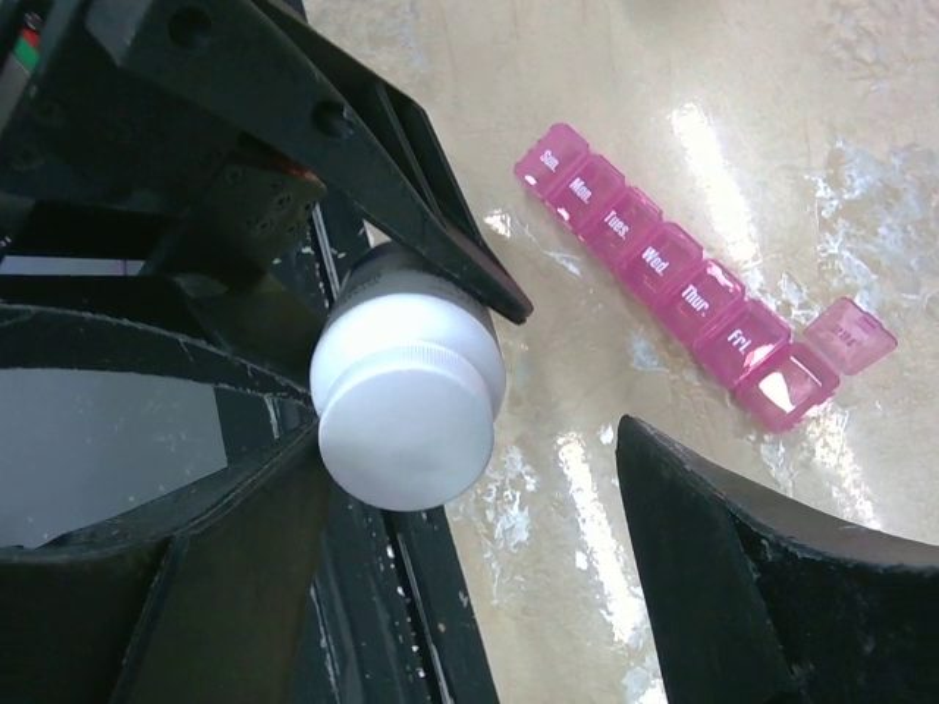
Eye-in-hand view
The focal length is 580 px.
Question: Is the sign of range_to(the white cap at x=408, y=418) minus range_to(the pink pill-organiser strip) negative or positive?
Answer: Negative

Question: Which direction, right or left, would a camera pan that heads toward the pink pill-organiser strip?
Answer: Right

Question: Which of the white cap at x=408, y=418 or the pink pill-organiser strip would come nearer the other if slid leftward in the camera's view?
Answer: The pink pill-organiser strip

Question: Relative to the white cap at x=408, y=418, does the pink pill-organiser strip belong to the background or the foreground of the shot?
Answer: The background

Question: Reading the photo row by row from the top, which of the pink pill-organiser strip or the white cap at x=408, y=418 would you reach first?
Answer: The pink pill-organiser strip

